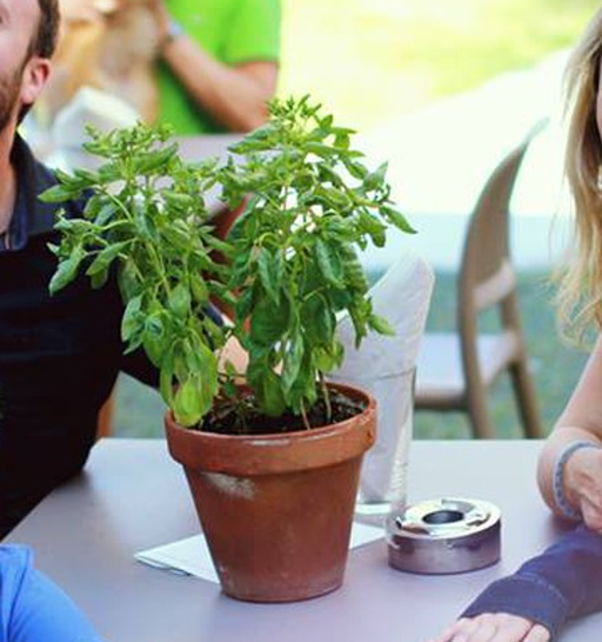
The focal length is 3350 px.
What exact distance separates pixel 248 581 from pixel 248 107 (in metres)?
4.27

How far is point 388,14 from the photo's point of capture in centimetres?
2229

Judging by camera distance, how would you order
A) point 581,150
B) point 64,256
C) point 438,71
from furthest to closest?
point 438,71, point 581,150, point 64,256

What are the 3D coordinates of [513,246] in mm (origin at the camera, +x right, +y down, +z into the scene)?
(730, -256, 11541)

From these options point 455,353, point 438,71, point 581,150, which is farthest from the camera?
point 438,71

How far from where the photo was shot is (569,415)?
4.17m

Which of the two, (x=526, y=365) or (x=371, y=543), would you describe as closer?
(x=371, y=543)

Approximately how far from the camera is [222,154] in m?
7.13

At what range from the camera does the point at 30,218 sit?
4.72 metres

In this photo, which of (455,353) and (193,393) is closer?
(193,393)

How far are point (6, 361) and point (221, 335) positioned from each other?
3.59 feet

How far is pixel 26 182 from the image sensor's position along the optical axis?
481 centimetres

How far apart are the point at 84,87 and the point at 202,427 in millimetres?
4098

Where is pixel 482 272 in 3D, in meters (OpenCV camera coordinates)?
(0.41, -0.11, 7.59)

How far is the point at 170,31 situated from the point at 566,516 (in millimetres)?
3947

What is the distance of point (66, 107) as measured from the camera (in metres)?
7.60

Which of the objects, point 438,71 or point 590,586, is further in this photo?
point 438,71

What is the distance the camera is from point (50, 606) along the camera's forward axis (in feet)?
10.9

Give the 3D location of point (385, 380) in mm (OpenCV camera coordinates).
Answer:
(100, 70, 3962)

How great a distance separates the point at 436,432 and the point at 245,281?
5.45 metres

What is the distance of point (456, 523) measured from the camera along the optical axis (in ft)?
12.6

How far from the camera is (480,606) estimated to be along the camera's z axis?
3.50m

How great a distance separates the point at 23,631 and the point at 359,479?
1.92ft
